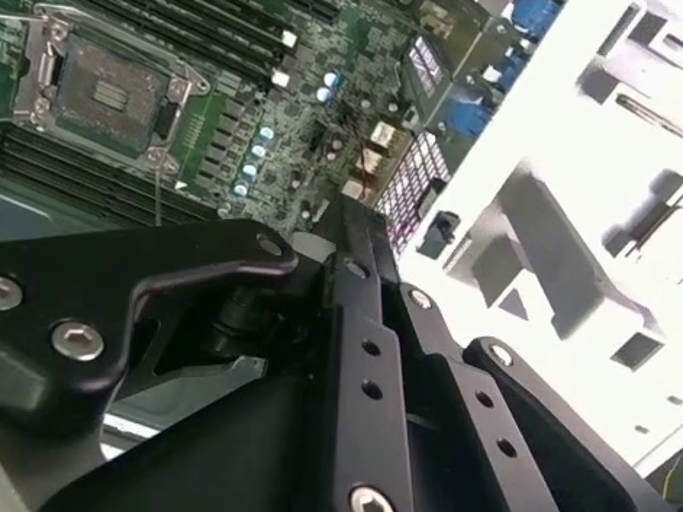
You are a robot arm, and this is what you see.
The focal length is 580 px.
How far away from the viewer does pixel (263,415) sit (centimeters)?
Around 7.9 cm.
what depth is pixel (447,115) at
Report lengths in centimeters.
That's 22.7 cm.
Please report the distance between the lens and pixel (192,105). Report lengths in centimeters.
Estimated at 33.6 cm.
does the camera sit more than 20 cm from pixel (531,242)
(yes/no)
Yes.
